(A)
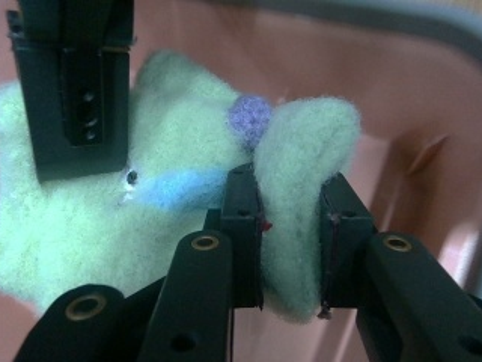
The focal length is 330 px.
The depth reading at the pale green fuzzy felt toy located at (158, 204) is 92 mm.
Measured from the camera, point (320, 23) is 120 mm away.
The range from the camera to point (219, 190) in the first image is 97 mm.
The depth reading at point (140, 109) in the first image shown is 96 mm.
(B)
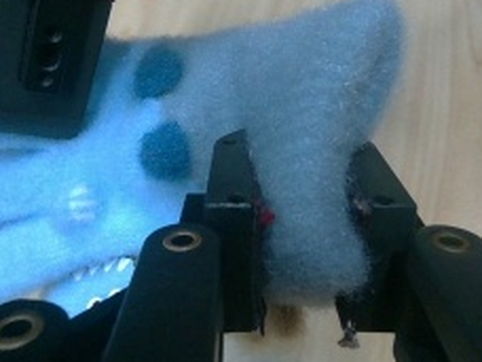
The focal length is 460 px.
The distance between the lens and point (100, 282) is 126 mm.
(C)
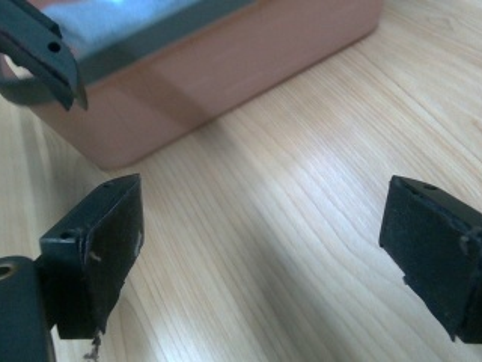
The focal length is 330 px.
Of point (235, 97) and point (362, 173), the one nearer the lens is point (362, 173).
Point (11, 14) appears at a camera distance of 90 mm.
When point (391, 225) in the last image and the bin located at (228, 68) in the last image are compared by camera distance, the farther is the bin located at (228, 68) in the last image.
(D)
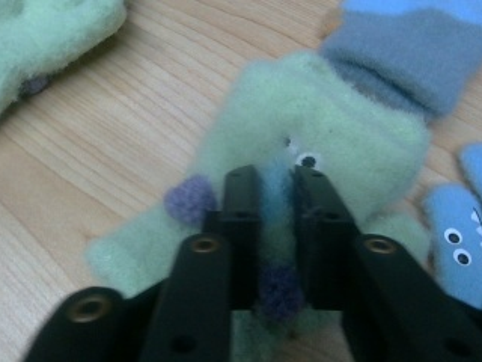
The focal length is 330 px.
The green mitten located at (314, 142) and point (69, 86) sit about 112 mm from each other.
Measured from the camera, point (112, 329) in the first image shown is 53 mm away.
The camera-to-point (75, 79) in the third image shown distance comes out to 94 mm.
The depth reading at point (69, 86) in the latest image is 143 mm.
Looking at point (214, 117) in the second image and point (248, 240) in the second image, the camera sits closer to point (248, 240) in the second image.
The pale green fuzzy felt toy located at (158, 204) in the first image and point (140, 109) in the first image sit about 29 mm from each other.
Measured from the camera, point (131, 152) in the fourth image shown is 129 mm away.
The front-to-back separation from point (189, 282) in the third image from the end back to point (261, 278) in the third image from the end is 22 mm.
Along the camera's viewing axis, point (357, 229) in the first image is 74 mm out.
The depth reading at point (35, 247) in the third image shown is 202 mm.
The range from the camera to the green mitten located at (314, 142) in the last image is 95 mm.
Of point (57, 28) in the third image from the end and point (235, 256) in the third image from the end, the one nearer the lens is point (235, 256) in the third image from the end.
